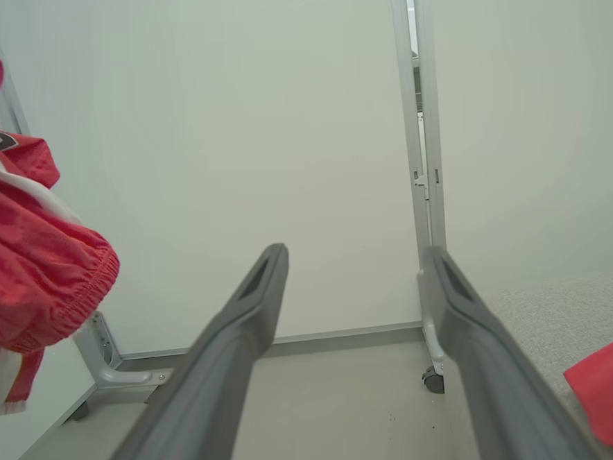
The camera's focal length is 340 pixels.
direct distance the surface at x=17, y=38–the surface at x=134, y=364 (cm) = 93.0
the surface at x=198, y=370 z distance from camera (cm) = 7.0
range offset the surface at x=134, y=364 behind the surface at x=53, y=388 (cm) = 25.2
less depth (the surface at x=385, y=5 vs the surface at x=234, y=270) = surface at x=385, y=5
